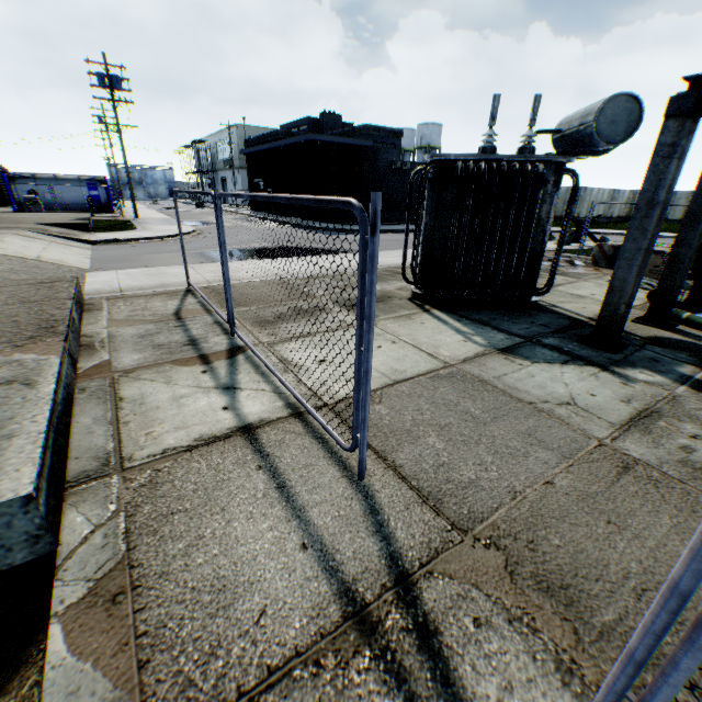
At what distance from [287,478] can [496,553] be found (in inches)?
65.1

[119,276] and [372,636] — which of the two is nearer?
[372,636]

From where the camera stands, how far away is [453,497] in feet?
9.29

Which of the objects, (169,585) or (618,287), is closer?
(169,585)

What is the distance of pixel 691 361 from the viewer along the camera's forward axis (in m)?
5.40

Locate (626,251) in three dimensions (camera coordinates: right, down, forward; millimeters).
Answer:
(4135, -1488, 5262)

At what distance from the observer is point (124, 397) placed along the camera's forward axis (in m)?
4.03

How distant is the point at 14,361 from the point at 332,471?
3.55 m

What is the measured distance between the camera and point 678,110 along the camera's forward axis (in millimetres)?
4500

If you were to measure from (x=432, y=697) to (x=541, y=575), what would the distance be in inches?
40.6

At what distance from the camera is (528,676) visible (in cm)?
178

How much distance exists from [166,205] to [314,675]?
197 ft

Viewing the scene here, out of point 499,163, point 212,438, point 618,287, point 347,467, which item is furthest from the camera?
point 499,163

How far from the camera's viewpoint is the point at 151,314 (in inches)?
264

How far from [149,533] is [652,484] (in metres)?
4.04

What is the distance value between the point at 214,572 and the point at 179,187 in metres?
88.2

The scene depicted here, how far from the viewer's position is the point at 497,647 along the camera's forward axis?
189 cm

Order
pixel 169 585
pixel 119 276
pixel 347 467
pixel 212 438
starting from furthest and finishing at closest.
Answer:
1. pixel 119 276
2. pixel 212 438
3. pixel 347 467
4. pixel 169 585

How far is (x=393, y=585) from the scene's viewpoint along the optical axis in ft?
7.16

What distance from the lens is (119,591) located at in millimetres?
2100

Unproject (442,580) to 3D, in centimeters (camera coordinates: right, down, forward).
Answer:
(58, 145, 221)

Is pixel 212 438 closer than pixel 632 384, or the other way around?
pixel 212 438

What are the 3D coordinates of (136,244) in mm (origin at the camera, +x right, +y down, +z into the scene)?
(-9842, -4908, 16109)
